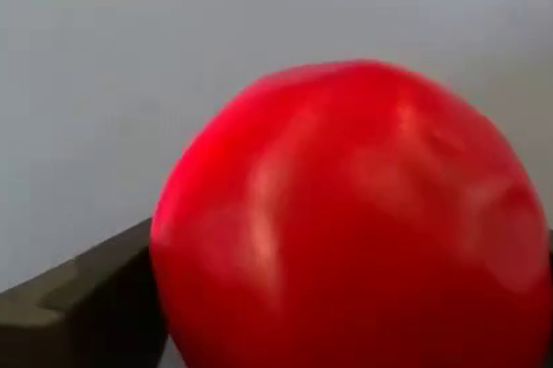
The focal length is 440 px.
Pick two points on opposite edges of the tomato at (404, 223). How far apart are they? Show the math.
Physical size ≈ 7.2 cm
Opposite edges: (152, 223), (544, 223)
Size in pixels = 544 − 152 = 392 px
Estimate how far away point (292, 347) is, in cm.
6.6
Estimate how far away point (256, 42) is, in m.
0.142
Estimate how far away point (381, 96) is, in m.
0.075
